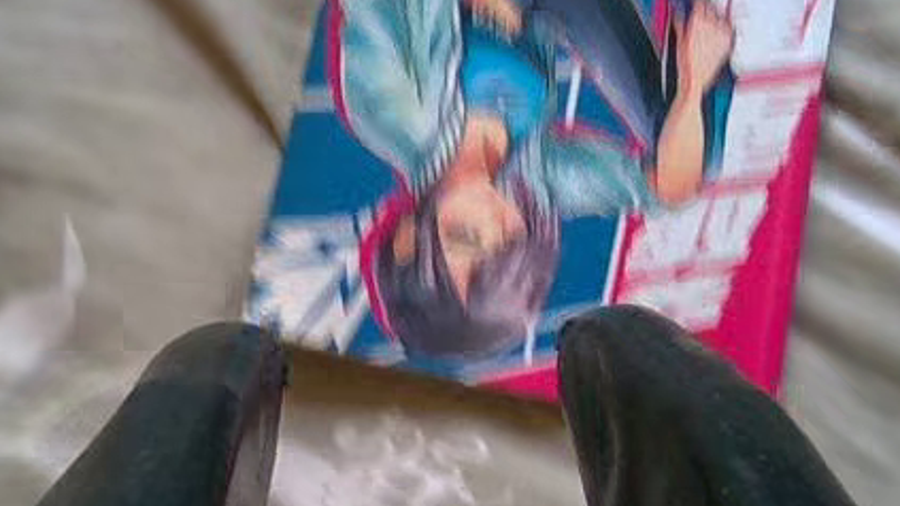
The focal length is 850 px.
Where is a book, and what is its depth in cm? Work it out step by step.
Pixel: (554, 120)
Edge pixels: (312, 47), (815, 119)
Size in the image = sqrt((815 - 312)^2 + (119 - 47)^2) = 508 px
Physical size: about 14.2 cm
Distance from the camera = focal length * physical size / size in the image = 850 * 14.2 / 508 = 23.8 cm
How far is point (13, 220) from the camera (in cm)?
22.9
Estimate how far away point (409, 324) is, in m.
0.225
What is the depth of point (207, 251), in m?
0.231
